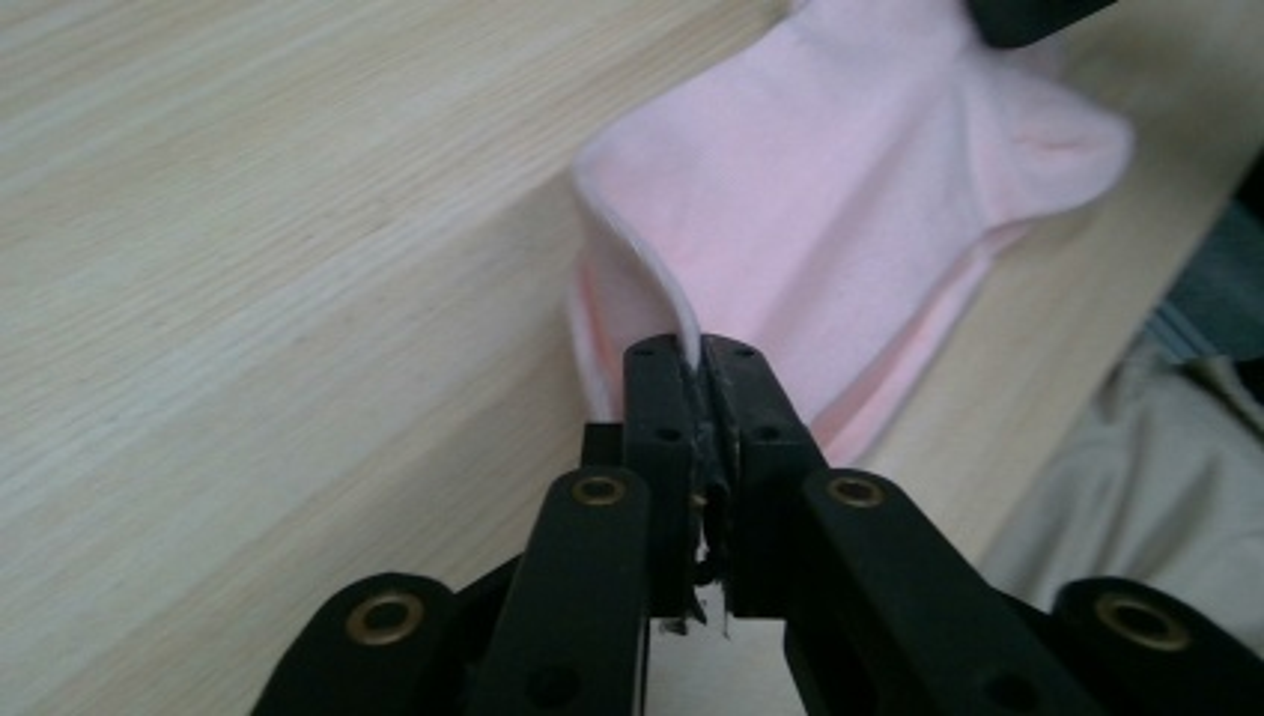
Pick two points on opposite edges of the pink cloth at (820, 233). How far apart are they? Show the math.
True size: about 9.0 cm
Opposite edges: (670, 94), (937, 341)
Apparent size = sqrt((937 - 670)^2 + (341 - 94)^2) = 364 px
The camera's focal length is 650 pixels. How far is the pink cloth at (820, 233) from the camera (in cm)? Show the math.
Distance = focal length * true size / apparent size = 650 * 9.0 / 364 = 16.1 cm
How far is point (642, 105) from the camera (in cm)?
15.3
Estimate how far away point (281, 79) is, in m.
0.15
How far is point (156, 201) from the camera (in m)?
0.13
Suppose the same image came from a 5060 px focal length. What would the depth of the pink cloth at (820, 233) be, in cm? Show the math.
Distance = focal length * true size / apparent size = 5060 * 9.0 / 364 = 125.1 cm
